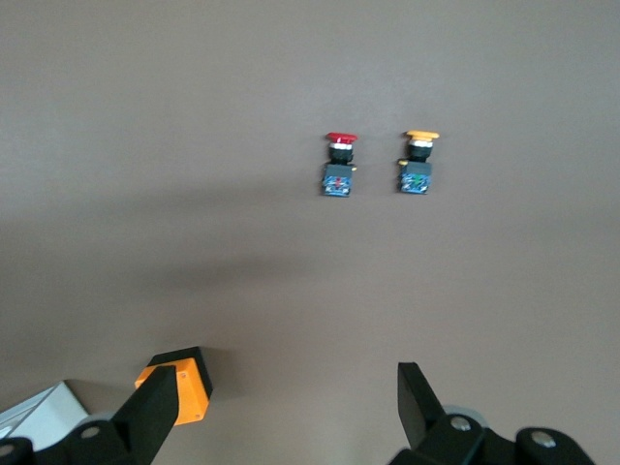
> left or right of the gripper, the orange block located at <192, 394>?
I'm going with left.
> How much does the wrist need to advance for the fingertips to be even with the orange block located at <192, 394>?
About 31.3 cm.
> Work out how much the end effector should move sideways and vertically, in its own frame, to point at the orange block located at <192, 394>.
It's 14.6 cm left and 19.1 cm down.
